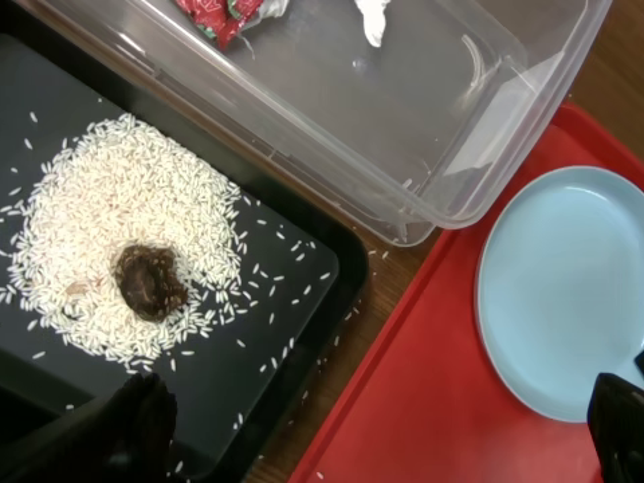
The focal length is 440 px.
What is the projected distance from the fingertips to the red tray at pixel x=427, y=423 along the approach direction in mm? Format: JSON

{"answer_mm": 145}

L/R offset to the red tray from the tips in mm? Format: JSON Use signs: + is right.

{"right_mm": 32}

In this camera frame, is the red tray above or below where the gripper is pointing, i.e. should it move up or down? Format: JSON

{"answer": "down"}

